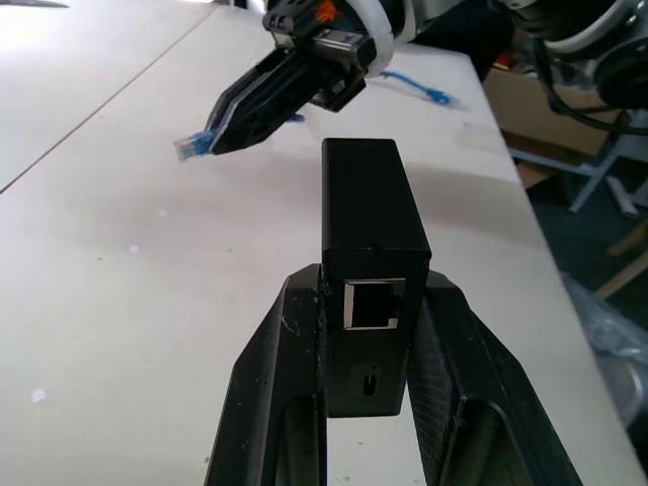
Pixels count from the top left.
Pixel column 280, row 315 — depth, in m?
0.073

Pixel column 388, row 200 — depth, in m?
0.090

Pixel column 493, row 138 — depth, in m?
0.427

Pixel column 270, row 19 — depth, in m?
0.204

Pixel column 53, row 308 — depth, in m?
0.212

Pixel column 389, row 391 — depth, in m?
0.094

